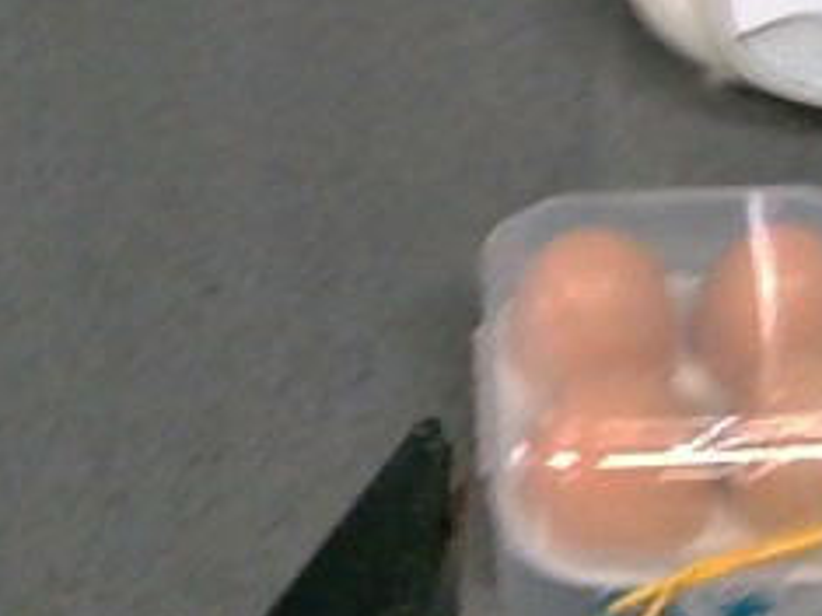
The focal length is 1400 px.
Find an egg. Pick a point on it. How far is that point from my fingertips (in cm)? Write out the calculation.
Where the fingertips would meet: pixel (646, 472), depth ≈ 10.2 cm
Egg: pixel (589, 306), depth ≈ 32.6 cm
Ahead = object depth - fingertip depth = 32.6 - 10.2 = 22.4 cm
Right of the fingertips ≈ 0.6 cm
Down from the fingertips ≈ 0.8 cm
Distance = √(ahead² + right² + down²) = √(22.4² + 0.6² + 0.8²) = 22.4 cm
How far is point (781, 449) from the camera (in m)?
0.30
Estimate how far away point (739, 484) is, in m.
0.30
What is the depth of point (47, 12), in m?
0.56
